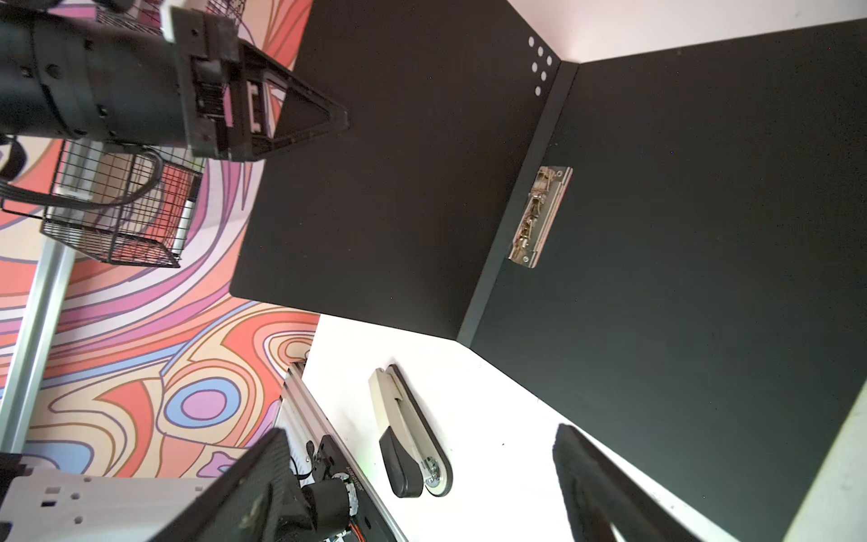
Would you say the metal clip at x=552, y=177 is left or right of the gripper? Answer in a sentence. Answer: Relative to the gripper, the metal clip at x=552, y=177 is on the right.
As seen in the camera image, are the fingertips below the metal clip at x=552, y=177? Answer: Yes.
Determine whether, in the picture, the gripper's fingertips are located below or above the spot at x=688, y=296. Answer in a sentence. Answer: The gripper's fingertips appear below the spot at x=688, y=296 in the picture.
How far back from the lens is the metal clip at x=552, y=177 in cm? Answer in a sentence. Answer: The metal clip at x=552, y=177 appears at a camera distance of 31.6 cm.
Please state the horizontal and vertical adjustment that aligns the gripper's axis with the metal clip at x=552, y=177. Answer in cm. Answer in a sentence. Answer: The alignment correction needed for the metal clip at x=552, y=177 in the gripper's own frame is 14.3 cm to the right and 2.6 cm up.
